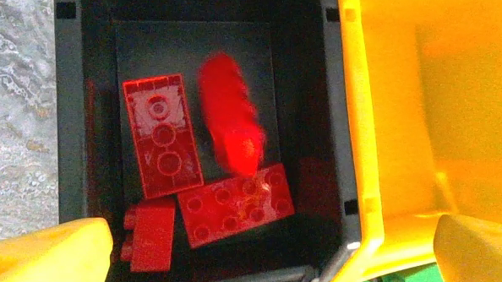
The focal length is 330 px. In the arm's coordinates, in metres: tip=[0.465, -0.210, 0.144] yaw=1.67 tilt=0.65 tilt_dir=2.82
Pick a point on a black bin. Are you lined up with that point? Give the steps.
Black bin: at (72, 77)
Going straight down, the gripper lands at: (219, 196)
Gap right in the picture ≈ -0.064 m
Gap up in the picture ≈ 0.052 m
Picture right, in the arm's axes = (cos(yaw), sin(yaw)) = (cos(1.67), sin(1.67)) = (-0.099, 0.995)
Picture up, in the arm's axes = (-sin(yaw), cos(yaw)) = (-0.995, -0.099)
Move = gap right * picture right + gap up * picture up = -0.064 * (-0.099, 0.995) + 0.052 * (-0.995, -0.099) = (-0.045, -0.069) m
Target = tip + move = (0.465, -0.210) + (-0.045, -0.069) = (0.420, -0.279) m
Length of the move = sqrt((-0.045)^2 + (-0.069)^2) = 0.082 m
Lined up (within 0.02 m)? 0.082 >= 0.02, so no
